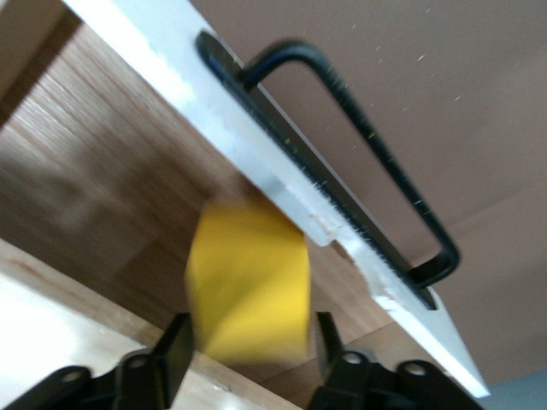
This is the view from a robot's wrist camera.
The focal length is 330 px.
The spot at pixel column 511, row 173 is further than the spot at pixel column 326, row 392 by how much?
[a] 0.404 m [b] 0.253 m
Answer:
[b]
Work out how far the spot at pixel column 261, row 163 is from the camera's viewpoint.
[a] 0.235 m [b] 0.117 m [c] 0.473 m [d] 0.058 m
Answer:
[b]
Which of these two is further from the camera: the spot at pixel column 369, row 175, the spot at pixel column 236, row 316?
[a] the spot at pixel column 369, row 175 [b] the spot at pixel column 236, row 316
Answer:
[a]
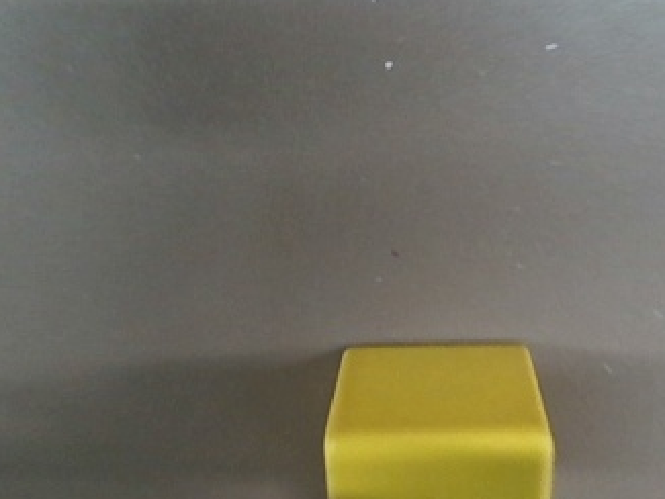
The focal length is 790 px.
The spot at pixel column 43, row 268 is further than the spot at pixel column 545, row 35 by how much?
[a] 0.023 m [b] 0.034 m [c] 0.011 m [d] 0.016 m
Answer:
[b]
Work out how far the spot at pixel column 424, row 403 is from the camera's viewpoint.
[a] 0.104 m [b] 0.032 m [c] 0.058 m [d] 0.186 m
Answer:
[d]
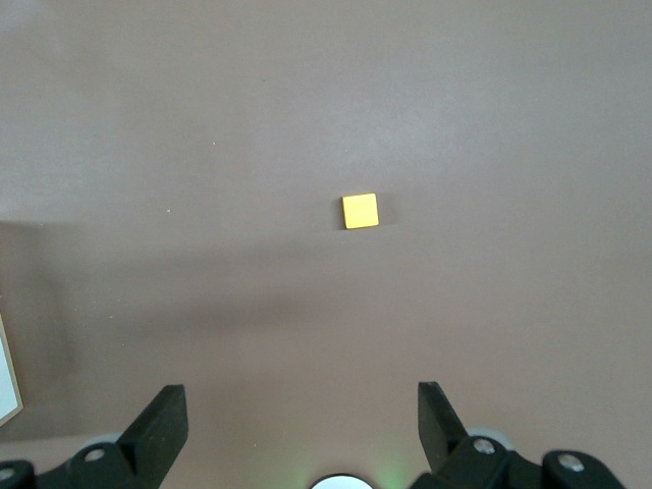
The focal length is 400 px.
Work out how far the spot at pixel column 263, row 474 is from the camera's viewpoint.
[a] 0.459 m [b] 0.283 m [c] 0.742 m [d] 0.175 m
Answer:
[c]
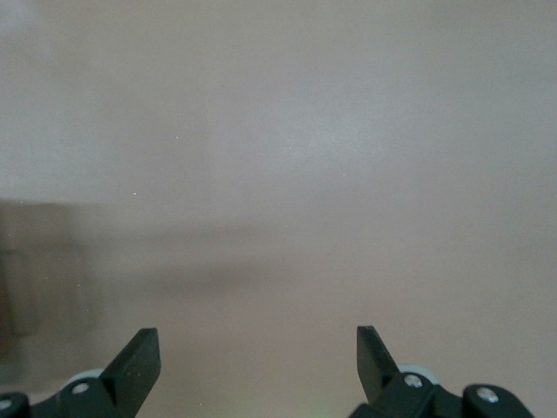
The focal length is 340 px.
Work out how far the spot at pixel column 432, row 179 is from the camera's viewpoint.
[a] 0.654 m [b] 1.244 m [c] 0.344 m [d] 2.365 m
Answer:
[a]
